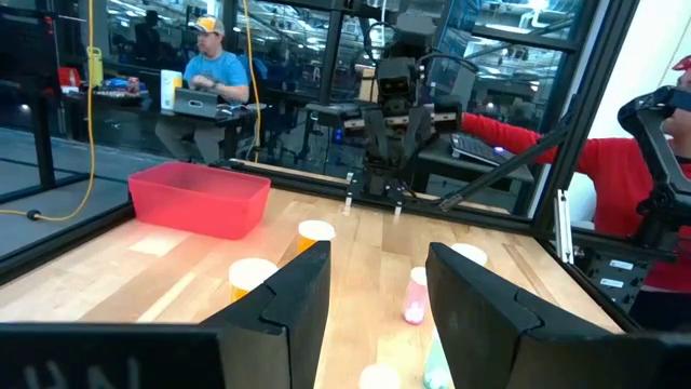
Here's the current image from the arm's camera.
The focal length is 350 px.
How much distance separates the camera from the pink bottle @ 416,296? about 0.39 meters
how far left-right is the pink bottle @ 416,296 relative to the hand 0.07 meters right
Based on the wrist camera, what up or down move of the end effector aligns it with the pink bottle @ 416,296? 0.18 meters down
